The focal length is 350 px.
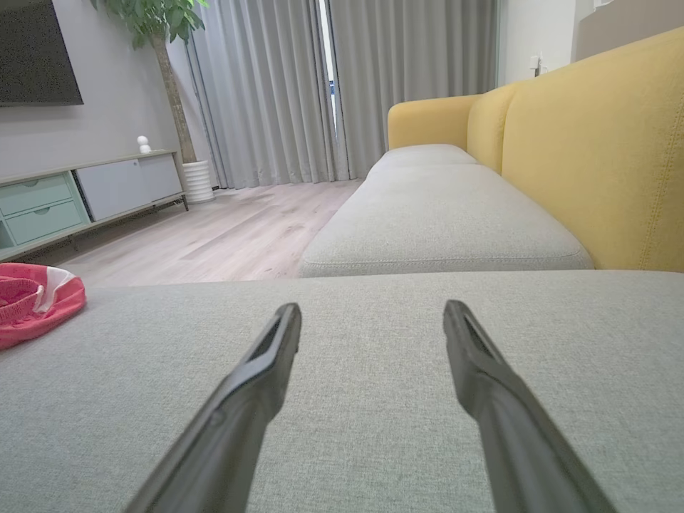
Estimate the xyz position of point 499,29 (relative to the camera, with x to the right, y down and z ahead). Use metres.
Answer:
(1.331, -1.916, 2.973)

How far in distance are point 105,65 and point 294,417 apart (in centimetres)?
355.2

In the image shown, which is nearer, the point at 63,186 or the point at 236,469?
the point at 236,469

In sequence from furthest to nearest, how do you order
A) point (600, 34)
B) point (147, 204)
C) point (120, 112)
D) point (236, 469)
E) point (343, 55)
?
1. point (343, 55)
2. point (120, 112)
3. point (147, 204)
4. point (600, 34)
5. point (236, 469)

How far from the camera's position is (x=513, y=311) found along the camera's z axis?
334mm

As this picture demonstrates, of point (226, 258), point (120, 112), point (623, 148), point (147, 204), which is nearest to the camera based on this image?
point (623, 148)

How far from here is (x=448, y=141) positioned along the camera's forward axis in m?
2.673

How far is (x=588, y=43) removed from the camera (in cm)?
137.8

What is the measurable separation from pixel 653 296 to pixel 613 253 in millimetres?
263

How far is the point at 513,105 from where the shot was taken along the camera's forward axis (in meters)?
1.345

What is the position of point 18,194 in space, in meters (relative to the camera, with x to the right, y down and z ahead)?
(-1.672, -0.317, 1.892)

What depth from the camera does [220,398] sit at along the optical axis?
7.3 cm

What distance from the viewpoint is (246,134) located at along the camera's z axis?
3992mm

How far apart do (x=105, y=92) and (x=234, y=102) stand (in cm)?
129.4

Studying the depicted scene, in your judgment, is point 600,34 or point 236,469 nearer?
point 236,469

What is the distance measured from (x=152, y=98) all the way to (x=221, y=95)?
0.763m

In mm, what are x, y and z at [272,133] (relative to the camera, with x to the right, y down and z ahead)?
(-736, -1309, 3922)

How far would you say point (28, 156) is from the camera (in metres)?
2.282

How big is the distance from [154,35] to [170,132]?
0.789 m

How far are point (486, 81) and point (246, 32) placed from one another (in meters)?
2.377

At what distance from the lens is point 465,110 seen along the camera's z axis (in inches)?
100.83

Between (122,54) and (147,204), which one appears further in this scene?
(122,54)

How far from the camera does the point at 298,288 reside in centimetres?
46.0
